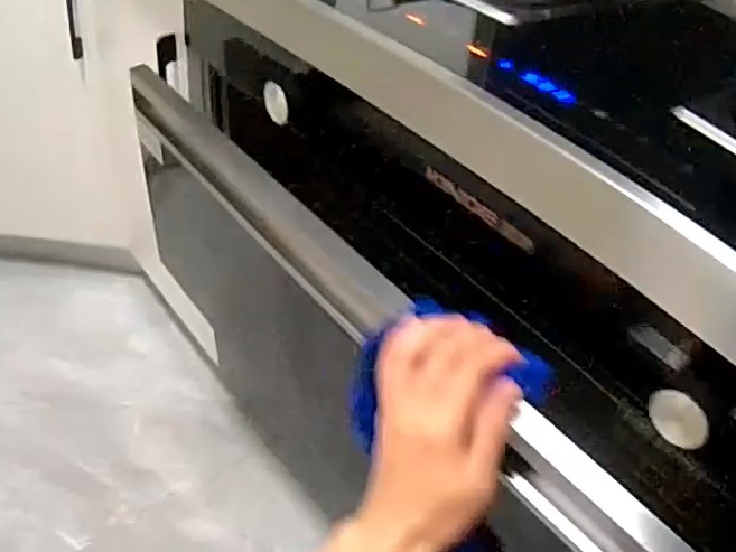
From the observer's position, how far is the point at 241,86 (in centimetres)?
75.6

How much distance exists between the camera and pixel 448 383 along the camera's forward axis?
381mm

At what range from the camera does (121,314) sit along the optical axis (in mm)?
1297

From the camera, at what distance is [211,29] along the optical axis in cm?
77.0

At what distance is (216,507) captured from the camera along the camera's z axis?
1.028m

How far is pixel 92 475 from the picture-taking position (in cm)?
104.1

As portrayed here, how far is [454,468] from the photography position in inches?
14.66

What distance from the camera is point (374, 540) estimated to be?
37.1 cm

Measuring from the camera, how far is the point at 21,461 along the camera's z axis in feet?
3.414
